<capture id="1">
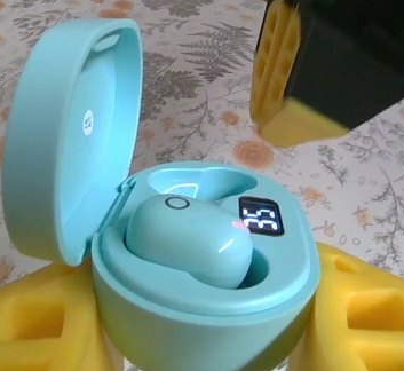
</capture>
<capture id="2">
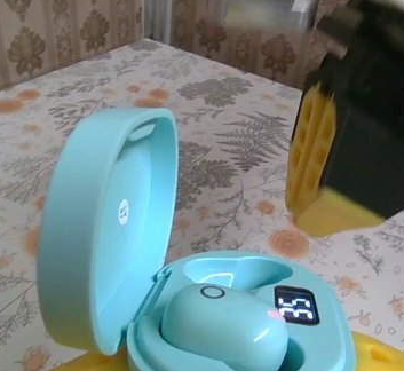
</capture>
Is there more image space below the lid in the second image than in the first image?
No.
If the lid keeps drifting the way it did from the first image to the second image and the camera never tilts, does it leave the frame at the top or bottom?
Bottom.
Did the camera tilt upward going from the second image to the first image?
No.
